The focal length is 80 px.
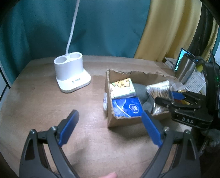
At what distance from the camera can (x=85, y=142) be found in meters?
0.136

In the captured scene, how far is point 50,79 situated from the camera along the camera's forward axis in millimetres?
236

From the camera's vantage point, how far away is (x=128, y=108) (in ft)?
0.563

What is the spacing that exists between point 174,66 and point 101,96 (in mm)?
487

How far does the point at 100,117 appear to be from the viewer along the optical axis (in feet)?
0.594

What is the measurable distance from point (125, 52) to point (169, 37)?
1.008 feet

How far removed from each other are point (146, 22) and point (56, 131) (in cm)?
46.2

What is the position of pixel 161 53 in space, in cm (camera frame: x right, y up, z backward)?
(33.2, 22.5, -42.7)

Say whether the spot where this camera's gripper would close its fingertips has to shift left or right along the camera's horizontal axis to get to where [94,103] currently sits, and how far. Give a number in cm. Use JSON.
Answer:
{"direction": "left", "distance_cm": 3.8}

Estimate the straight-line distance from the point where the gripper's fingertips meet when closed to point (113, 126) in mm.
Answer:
64

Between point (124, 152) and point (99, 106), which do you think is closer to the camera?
point (124, 152)

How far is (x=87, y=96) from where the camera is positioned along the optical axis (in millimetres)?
217

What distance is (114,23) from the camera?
0.273 metres

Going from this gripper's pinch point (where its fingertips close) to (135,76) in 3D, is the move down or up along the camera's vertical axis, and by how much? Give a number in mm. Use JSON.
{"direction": "up", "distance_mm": 66}

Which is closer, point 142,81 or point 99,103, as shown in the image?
point 99,103

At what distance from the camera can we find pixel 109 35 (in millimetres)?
316

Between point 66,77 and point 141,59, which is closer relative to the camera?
point 66,77

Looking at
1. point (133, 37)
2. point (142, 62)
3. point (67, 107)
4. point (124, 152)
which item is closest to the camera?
point (124, 152)

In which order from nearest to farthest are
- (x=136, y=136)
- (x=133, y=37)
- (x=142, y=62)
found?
(x=136, y=136)
(x=133, y=37)
(x=142, y=62)

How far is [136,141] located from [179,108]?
11.2 cm

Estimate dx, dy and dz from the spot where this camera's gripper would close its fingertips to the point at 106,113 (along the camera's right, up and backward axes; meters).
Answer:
(-0.006, -0.024, -0.058)

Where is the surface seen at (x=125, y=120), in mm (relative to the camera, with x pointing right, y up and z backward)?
(25, -50, -124)

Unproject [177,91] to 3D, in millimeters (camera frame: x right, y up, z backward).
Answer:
(202, -9, -187)

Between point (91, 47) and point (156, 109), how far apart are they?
0.357 meters

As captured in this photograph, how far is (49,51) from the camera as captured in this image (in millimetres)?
310

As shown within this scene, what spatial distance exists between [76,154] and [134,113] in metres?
0.147

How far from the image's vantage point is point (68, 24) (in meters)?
0.237
